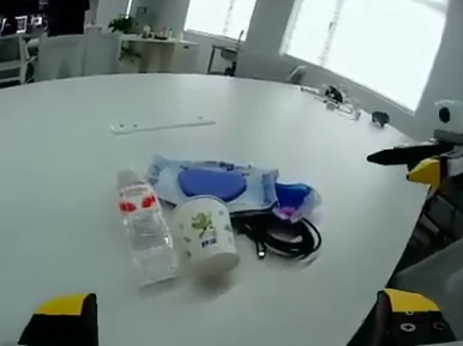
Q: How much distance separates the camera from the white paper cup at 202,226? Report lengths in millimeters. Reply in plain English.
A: Seen from the camera, the white paper cup at 202,226 lies at a depth of 276 mm.
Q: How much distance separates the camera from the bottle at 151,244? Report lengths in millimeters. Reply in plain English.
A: Seen from the camera, the bottle at 151,244 lies at a depth of 253 mm.
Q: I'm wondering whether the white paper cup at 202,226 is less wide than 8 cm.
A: Yes.
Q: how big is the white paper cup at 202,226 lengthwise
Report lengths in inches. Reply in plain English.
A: The length of the white paper cup at 202,226 is about 3.7 in.
